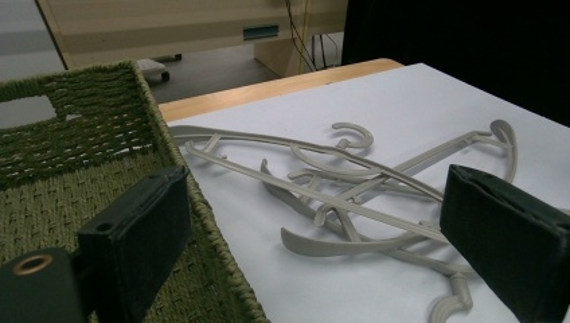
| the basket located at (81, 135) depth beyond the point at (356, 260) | 44mm |
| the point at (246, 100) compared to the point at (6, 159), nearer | the point at (6, 159) |
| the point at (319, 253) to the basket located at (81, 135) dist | 285mm |
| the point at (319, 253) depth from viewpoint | 265mm |
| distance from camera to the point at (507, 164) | 397mm |
